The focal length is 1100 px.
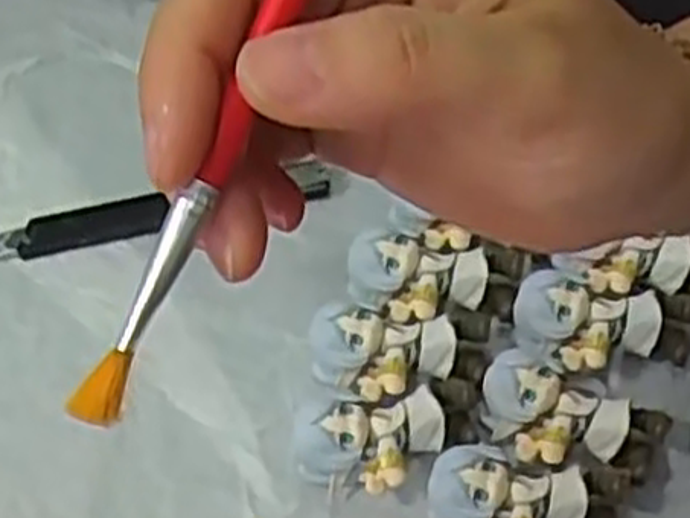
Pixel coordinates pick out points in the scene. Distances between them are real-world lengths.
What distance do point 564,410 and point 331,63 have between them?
22.1cm

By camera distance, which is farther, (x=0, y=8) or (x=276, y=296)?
(x=0, y=8)

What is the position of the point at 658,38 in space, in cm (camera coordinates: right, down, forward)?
(6.2, -4.3, 21.9)

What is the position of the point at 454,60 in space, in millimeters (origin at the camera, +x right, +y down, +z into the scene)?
(17, -31, 177)

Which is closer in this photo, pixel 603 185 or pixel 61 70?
pixel 603 185

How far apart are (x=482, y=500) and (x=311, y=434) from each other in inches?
2.35

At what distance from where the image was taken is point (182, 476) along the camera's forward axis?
0.380 metres

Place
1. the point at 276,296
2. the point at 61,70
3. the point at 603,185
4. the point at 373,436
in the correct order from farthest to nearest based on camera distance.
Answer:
the point at 61,70
the point at 276,296
the point at 373,436
the point at 603,185

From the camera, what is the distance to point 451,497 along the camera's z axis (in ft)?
1.142

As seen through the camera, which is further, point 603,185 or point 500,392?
point 500,392

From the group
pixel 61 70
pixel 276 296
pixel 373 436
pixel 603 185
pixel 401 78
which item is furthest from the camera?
pixel 61 70

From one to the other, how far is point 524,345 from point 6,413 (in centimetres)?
18.8

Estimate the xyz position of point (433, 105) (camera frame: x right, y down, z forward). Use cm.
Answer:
(1.4, -2.4, 17.7)

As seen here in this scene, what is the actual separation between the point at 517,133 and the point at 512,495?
19.8cm

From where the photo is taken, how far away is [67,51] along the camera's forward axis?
0.473 m

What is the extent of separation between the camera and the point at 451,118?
17.9 cm

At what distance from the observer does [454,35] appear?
180 mm

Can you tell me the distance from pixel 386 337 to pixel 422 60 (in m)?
0.217

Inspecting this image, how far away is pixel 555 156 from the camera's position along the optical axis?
190 mm

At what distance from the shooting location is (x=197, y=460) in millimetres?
382

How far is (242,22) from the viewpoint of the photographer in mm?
182

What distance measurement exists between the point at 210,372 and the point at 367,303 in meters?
0.062

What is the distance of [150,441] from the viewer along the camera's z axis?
0.386 metres
